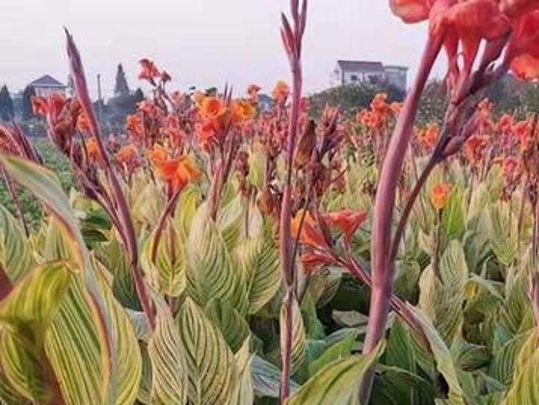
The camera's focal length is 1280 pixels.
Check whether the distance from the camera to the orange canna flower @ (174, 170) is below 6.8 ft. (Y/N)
N.
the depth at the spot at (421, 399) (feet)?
Roughly 9.6 ft.
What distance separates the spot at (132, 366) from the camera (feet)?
Roughly 9.1 ft.
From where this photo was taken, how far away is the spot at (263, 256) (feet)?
Roughly 9.8 ft.
